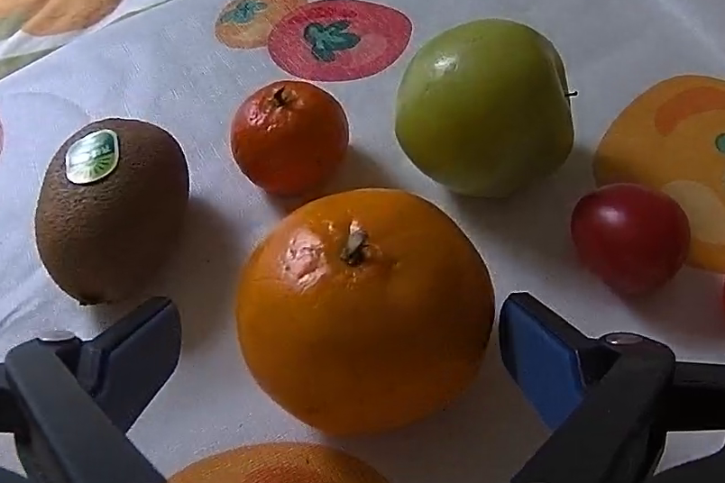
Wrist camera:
From the camera's angle, does the green fruit at (114, 186) head right if it's pushed away from the green apple at (484, 110)?
=> no
Which direction word would mislead someone about where the green apple at (484, 110) is relative to the green fruit at (114, 186), left or right?
=> left
